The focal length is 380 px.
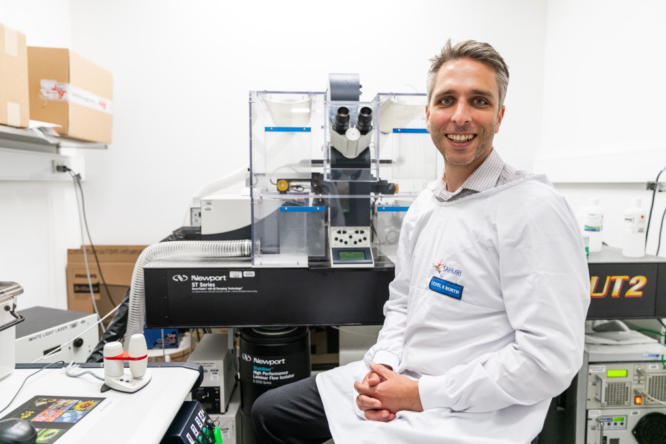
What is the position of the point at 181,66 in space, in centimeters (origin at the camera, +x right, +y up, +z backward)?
(-97, 100, -247)

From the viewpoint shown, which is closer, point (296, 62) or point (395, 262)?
point (395, 262)

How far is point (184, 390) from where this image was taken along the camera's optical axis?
0.92 meters

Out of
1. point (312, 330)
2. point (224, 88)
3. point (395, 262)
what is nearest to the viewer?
point (395, 262)

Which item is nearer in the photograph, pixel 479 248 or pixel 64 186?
pixel 479 248

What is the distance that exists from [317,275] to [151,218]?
5.37 ft

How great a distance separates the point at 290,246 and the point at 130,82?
175 centimetres

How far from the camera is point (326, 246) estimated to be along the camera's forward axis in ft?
4.98

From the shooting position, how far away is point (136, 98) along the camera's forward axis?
8.10 feet

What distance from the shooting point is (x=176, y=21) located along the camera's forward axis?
2.44 m

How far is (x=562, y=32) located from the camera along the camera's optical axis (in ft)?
8.13

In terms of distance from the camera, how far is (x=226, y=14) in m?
2.45

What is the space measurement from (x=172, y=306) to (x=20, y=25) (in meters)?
1.77

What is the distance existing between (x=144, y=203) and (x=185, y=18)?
3.99ft

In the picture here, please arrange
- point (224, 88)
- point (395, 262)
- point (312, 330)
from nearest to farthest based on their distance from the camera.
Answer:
point (395, 262), point (312, 330), point (224, 88)

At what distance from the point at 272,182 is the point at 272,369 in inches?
28.7

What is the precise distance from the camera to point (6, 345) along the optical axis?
37.4 inches

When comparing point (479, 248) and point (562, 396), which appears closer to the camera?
point (479, 248)

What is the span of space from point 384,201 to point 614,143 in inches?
54.5

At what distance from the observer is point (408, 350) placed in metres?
1.08

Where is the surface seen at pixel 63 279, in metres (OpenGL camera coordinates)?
(-1.66, -0.36, -2.36)

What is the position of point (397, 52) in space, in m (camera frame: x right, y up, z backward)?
(0.43, 1.14, -2.57)

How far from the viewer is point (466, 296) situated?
38.5 inches
